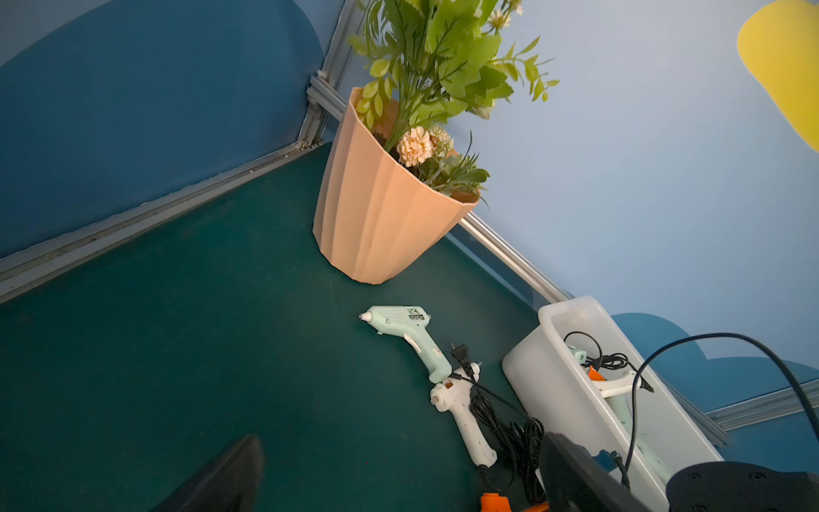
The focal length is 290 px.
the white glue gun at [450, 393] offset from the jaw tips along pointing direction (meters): 0.194
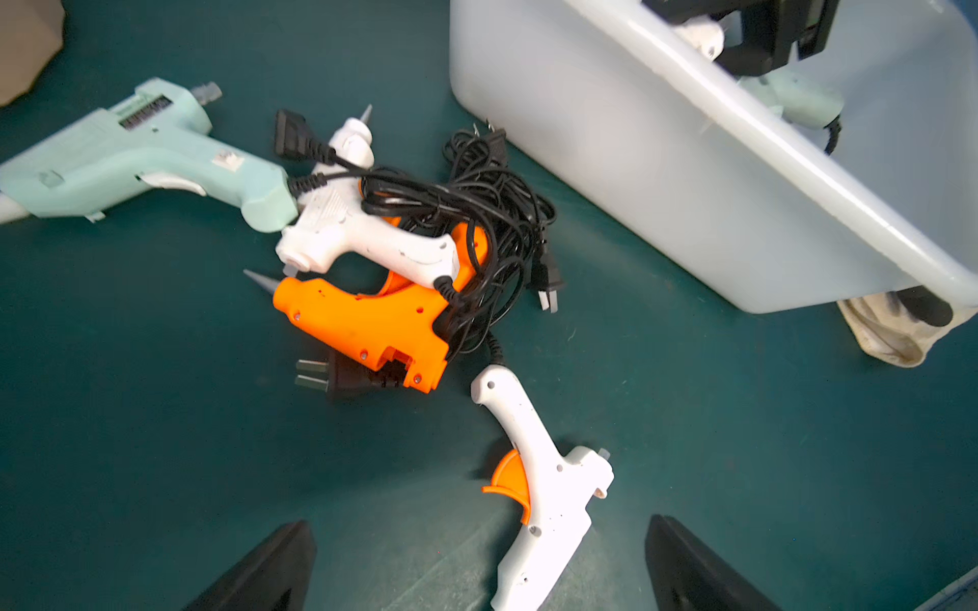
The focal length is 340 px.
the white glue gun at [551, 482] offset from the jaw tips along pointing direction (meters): 0.077
